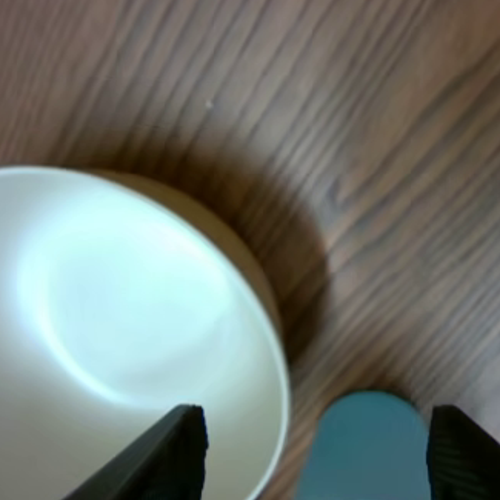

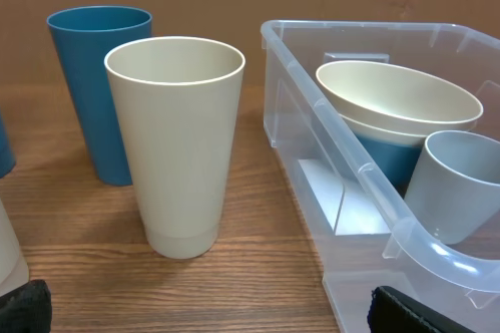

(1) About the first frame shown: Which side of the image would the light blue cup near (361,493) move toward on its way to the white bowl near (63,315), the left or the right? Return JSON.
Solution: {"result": "left"}
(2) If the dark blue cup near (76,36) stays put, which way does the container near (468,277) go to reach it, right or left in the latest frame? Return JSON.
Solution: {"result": "left"}
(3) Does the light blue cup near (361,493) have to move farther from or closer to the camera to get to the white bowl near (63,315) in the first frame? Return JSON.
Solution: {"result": "farther"}
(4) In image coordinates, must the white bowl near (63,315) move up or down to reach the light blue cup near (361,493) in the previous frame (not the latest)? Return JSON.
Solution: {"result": "down"}
